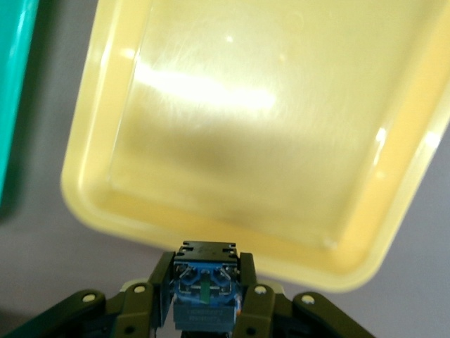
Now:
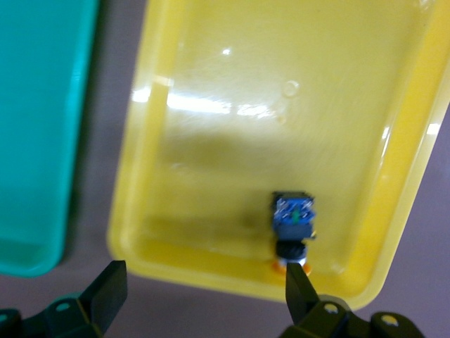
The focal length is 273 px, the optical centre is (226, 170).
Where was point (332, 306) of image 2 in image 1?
on the gripper
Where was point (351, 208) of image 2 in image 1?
[344, 194]
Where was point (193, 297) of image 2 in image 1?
hidden
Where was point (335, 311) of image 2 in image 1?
on the gripper
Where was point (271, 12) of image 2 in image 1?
out of view
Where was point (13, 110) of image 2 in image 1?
out of view
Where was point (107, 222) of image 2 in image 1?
[61, 180]
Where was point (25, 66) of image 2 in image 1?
out of view
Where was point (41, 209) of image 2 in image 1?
out of view
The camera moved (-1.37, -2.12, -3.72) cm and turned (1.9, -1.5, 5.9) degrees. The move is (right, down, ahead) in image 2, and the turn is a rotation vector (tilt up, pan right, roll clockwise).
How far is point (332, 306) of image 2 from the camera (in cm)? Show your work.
Match in image 1: it moves with the camera, so can't triangulate
Estimated depth ≈ 10.4 cm
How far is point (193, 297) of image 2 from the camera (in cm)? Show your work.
Match in image 1: hidden, so can't triangulate
Estimated depth ≈ 28.4 cm
